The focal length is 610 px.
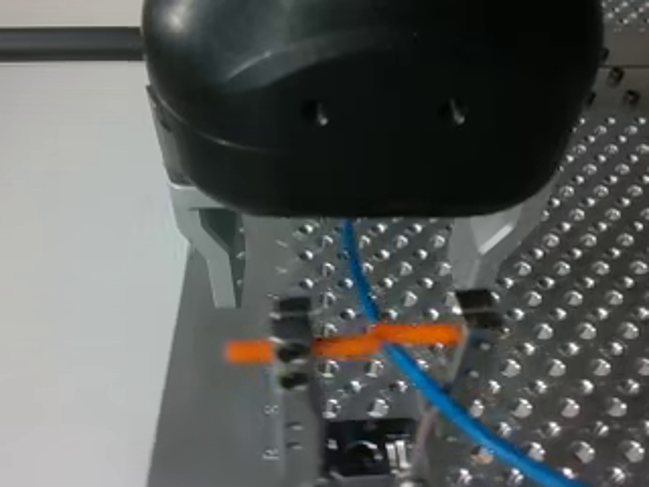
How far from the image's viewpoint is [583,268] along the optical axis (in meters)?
0.32

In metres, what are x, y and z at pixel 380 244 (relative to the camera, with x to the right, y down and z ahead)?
(0.030, 0.001, 0.329)

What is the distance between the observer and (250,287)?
30.6 cm

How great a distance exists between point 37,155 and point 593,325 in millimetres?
362

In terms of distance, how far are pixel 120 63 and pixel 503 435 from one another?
441 mm

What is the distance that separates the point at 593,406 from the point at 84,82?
0.44 meters

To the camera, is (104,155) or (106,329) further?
(104,155)

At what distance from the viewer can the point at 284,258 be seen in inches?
12.62

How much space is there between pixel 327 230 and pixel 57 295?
14.9 centimetres

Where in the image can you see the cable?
[359, 274]

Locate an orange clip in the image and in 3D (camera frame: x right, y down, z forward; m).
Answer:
(345, 343), at (0.003, 0.014, 0.088)

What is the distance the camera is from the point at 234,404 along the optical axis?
25.9 centimetres

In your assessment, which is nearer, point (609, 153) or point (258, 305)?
point (258, 305)

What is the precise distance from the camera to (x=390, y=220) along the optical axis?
1.120 feet

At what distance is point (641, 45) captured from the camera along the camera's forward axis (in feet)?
1.60

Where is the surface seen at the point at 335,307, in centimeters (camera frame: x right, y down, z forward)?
(0.5, 3.1, 29.8)

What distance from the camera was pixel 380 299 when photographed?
0.990 feet

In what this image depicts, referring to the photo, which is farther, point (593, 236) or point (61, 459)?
point (593, 236)

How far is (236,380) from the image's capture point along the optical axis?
0.880 ft
